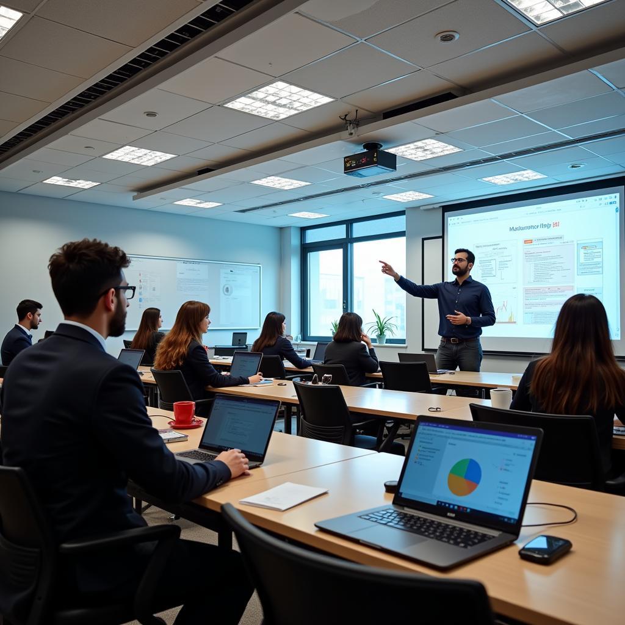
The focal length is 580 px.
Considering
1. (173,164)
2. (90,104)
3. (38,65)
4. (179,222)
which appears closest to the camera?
(38,65)

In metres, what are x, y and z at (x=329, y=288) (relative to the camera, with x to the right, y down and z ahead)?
(0.31, -0.45, 10.91)

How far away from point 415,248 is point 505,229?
1.65m

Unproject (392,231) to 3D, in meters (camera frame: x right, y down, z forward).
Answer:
(1.35, -1.37, 9.88)

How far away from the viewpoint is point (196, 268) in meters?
9.97

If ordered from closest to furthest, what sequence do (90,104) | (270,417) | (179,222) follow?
(270,417)
(90,104)
(179,222)

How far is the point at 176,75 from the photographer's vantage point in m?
4.27

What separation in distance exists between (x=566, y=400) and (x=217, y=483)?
1.42 m

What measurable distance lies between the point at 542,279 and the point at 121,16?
19.5 feet

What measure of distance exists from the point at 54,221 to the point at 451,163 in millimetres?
5642

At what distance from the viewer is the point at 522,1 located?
3.40 metres

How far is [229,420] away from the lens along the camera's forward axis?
2.15 meters

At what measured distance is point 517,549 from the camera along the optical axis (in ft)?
4.09

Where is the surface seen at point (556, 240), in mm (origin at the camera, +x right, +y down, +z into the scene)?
(3096, -911, 7406)

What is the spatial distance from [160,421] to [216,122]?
11.4ft

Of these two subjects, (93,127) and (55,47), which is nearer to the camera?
(55,47)

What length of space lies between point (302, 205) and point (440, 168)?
2.79 meters

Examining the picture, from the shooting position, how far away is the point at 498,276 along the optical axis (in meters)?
8.00

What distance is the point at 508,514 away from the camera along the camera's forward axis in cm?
131

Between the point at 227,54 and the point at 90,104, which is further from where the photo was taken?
the point at 90,104

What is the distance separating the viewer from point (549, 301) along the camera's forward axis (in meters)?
7.57

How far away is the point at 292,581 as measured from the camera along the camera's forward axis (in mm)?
895

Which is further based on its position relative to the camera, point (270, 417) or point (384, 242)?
point (384, 242)
